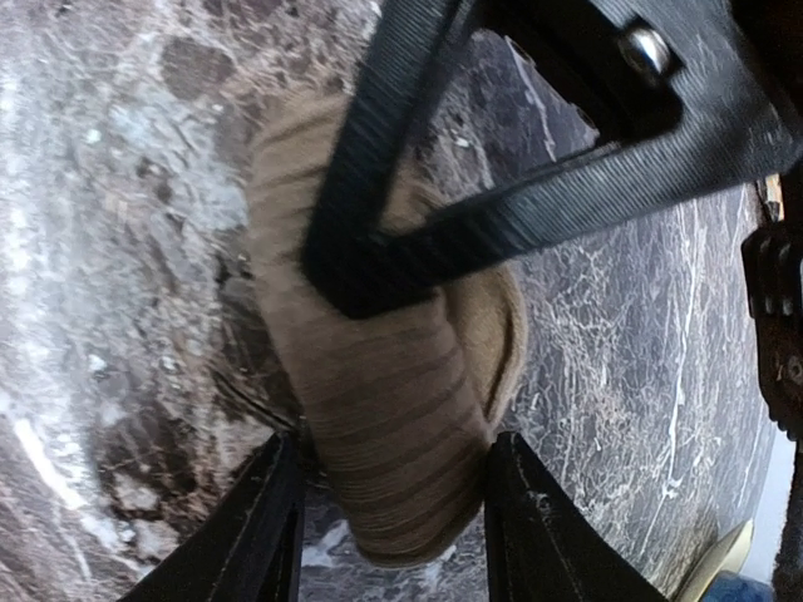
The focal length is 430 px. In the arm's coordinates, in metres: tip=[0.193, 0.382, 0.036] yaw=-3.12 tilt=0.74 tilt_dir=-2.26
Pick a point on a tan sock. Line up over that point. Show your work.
Tan sock: at (403, 420)
Where the gripper would land: (394, 455)
Offset right in the image: about -0.001 m
Offset up in the image: about 0.009 m
Image right, in the arm's axes = (cos(yaw), sin(yaw)) = (cos(-3.12), sin(-3.12)) = (-1.000, -0.022)
Image up, in the arm's axes = (-sin(yaw), cos(yaw)) = (0.022, -1.000)
Move = offset right * image right + offset up * image up = -0.001 * (-1.000, -0.022) + 0.009 * (0.022, -1.000) = (0.001, -0.009) m
Target = tip + move = (0.193, 0.382) + (0.001, -0.009) = (0.194, 0.373) m
Length of the move = sqrt(0.001^2 + (-0.009)^2) = 0.009 m
Lined up already (within 0.02 m)? 0.009 < 0.02, so yes
